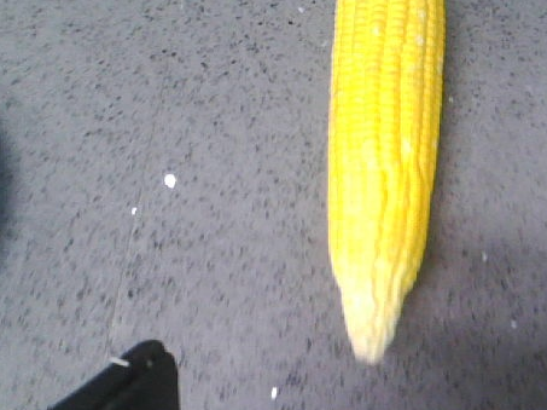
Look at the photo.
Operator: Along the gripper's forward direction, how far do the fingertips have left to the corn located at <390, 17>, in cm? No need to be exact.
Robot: I'd say 17 centimeters.
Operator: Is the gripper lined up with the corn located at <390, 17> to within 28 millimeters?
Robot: no
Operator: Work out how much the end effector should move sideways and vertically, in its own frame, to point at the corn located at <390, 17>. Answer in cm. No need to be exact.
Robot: Go 1 centimeter right and 6 centimeters up.
